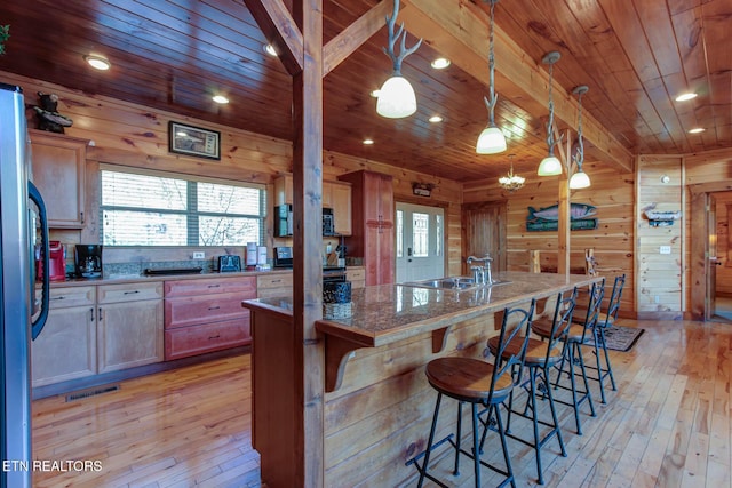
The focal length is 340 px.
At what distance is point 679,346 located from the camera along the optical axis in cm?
398

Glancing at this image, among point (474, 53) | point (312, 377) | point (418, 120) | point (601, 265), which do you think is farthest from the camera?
point (601, 265)

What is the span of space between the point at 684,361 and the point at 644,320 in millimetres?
2111

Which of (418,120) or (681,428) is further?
(418,120)

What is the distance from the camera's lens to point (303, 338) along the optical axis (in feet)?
4.37

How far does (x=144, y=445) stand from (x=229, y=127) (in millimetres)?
3305

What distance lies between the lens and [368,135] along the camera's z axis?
4371 millimetres

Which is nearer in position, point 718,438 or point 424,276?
point 718,438

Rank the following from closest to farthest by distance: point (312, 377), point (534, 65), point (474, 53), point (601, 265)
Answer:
1. point (312, 377)
2. point (474, 53)
3. point (534, 65)
4. point (601, 265)

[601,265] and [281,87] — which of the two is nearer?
[281,87]

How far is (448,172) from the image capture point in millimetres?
6477

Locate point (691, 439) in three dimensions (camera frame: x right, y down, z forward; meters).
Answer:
(2.06, 1.24, 2.13)

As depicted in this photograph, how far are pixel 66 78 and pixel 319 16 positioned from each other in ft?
9.29

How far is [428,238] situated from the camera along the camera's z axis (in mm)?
6875

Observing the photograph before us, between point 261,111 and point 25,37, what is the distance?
1.75m

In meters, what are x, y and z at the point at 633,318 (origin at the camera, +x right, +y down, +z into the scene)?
(4.28, 1.19, 5.41)

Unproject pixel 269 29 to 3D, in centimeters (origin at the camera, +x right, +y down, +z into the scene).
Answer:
(-36, -81, 127)

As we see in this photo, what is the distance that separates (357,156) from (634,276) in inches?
189

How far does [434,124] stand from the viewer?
3.96 meters

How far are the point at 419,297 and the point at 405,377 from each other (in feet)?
1.40

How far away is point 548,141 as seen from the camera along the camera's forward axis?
2709 mm

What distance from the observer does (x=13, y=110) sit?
1.04m

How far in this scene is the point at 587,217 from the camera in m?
5.84
